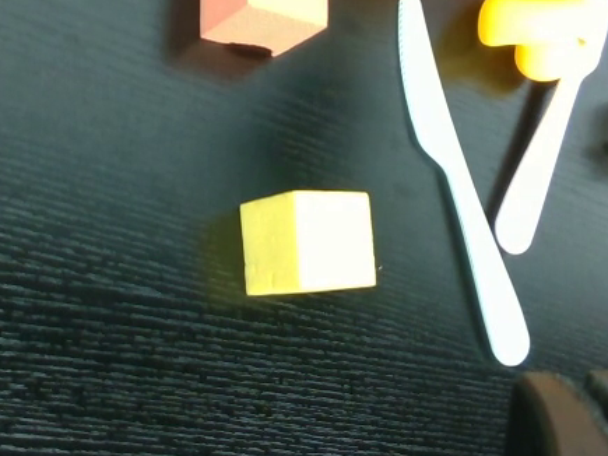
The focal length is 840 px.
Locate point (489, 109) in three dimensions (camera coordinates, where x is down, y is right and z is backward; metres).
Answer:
(-0.061, 0.095, -0.445)

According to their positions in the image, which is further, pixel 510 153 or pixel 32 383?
pixel 510 153

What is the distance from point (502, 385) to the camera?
415 millimetres

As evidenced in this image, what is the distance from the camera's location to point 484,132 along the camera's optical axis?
44.0 centimetres

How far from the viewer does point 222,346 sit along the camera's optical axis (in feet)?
1.077

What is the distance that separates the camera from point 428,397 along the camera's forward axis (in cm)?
38.7

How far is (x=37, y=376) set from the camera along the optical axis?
0.929 ft

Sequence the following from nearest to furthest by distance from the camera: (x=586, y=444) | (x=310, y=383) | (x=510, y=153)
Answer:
(x=586, y=444) < (x=310, y=383) < (x=510, y=153)

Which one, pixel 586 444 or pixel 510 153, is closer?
pixel 586 444

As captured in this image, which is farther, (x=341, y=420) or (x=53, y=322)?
(x=341, y=420)

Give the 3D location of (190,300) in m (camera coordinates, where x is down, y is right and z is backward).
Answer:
(0.028, -0.044, -0.323)

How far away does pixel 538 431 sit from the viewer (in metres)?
0.100

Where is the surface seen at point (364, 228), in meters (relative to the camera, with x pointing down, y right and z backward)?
(0.000, 0.023, -0.330)

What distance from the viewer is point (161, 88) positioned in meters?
0.330

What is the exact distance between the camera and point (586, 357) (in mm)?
454

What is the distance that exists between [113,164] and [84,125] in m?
0.018

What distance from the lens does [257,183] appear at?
0.350 m

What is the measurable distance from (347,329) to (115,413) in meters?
0.111

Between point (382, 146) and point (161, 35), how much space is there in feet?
0.387

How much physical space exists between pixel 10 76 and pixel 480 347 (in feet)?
0.810

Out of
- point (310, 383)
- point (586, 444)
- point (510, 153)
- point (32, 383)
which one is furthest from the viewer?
point (510, 153)

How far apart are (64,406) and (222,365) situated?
0.212 feet

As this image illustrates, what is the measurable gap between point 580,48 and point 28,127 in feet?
0.933
